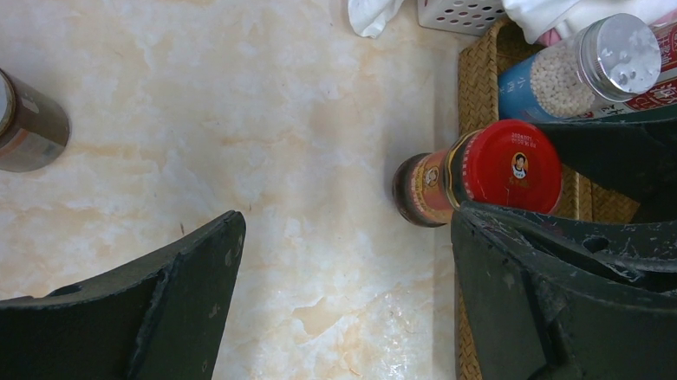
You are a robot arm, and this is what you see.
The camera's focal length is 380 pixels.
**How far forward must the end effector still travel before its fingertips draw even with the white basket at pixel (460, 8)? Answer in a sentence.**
The fingertips would draw even with the white basket at pixel (460, 8) after a forward move of 0.257 m.

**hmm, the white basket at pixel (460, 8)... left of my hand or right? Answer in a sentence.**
With the gripper as reference, the white basket at pixel (460, 8) sits to the right.

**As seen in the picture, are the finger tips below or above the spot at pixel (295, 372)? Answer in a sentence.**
The finger tips appear above the spot at pixel (295, 372) in the picture.

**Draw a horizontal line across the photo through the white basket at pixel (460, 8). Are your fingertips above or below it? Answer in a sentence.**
The fingertips appear below the white basket at pixel (460, 8) in the photo.

